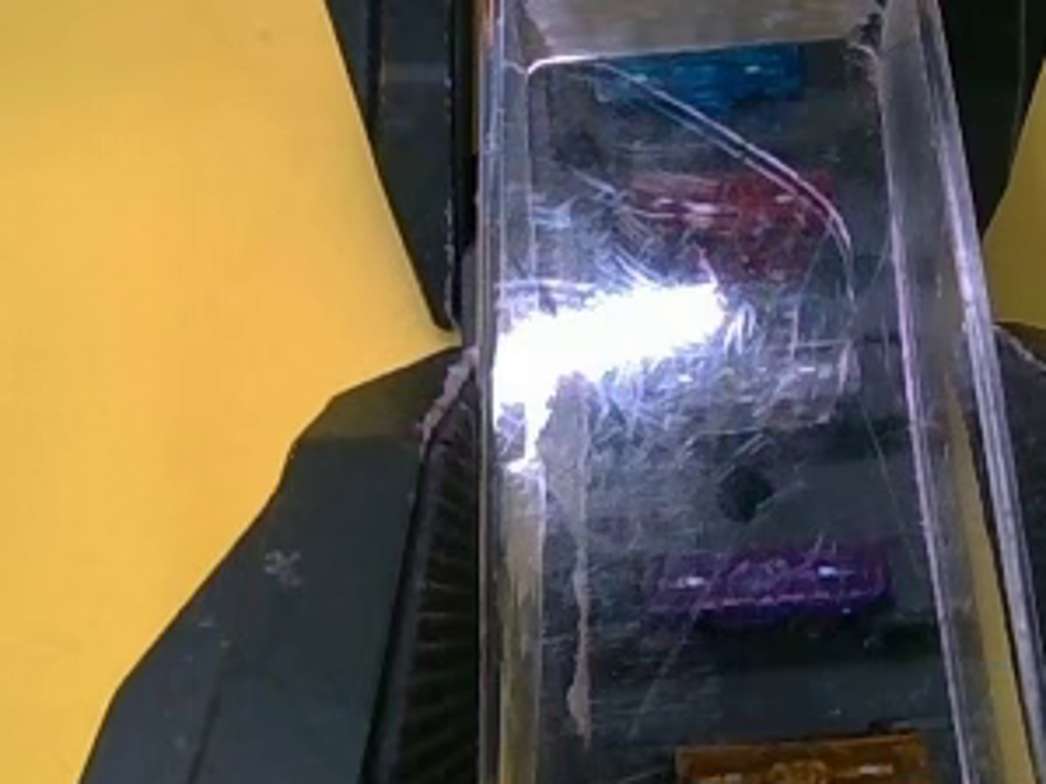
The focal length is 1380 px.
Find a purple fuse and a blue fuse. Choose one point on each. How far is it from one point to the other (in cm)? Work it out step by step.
Purple fuse: pixel (795, 582), depth: about 9.6 cm
Blue fuse: pixel (718, 78), depth: about 11.5 cm
Offset across the image: about 3.8 cm
Depth offset = 11.5 - 9.6 = 1.9 cm
Total distance = sqrt(offset across the image^2 + depth offset^2) = sqrt(3.8^2 + 1.9^2) = 4.2 cm
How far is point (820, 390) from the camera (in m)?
0.10
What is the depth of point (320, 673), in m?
0.07
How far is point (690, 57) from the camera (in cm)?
11.6
